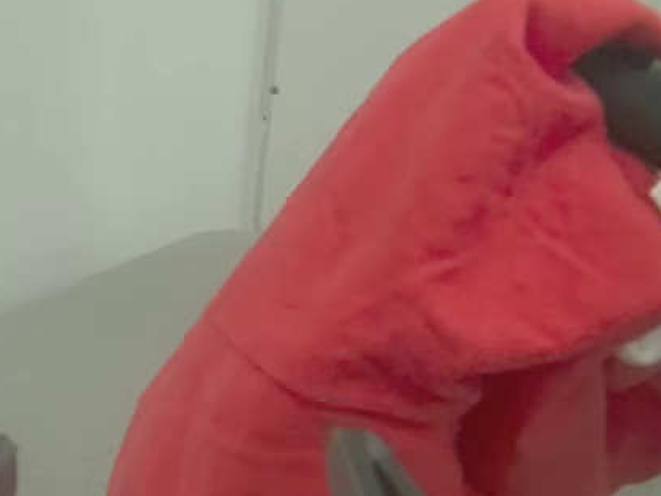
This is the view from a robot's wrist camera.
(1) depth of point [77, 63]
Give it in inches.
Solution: 41.6
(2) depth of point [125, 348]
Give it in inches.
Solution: 28.2
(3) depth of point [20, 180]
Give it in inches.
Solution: 39.1
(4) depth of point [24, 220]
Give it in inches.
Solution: 40.0
